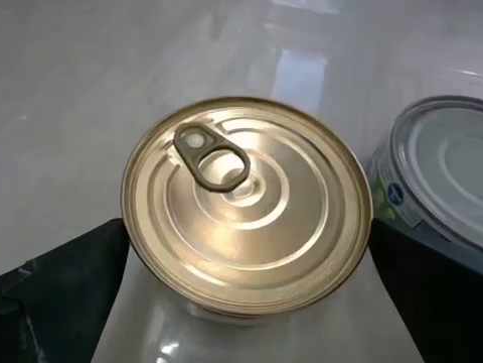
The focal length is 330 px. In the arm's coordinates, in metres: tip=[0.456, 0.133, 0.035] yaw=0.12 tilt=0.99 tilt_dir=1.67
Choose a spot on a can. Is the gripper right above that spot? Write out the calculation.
Can: at (246, 202)
Going straight down, the gripper lands at: (256, 236)
Gap right in the image ≈ -0.004 m
Gap up in the image ≈ 0.007 m
Image right, in the arm's axes = (cos(yaw), sin(yaw)) = (cos(0.12), sin(0.12)) = (0.993, 0.120)
Image up, in the arm's axes = (-sin(yaw), cos(yaw)) = (-0.120, 0.993)
Move = gap right × image right + gap up × image up = -0.004 × (0.993, 0.120) + 0.007 × (-0.120, 0.993) = (-0.005, 0.006) m
Goal = tip + move = (0.456, 0.133) + (-0.005, 0.006) = (0.451, 0.139) m
Distance to move = √((-0.005)² + 0.006²) = 0.008 m
Lined up (within 0.02 m)? 0.008 < 0.02, so yes
